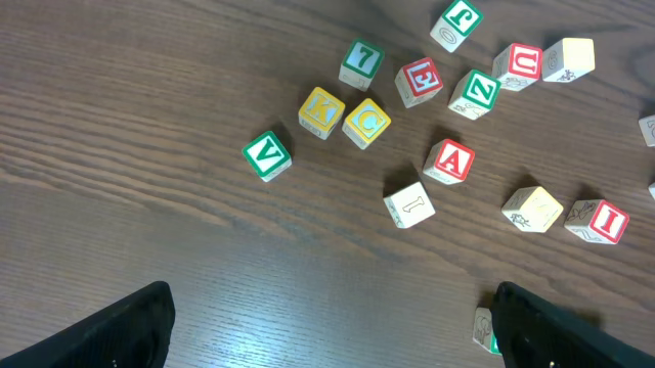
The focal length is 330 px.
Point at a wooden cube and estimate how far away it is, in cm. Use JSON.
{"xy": [533, 210], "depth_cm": 28.5}
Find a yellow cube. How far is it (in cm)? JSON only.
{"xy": [321, 110], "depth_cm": 28.1}
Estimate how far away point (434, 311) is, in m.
0.300
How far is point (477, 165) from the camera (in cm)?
31.7
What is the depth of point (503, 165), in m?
0.319
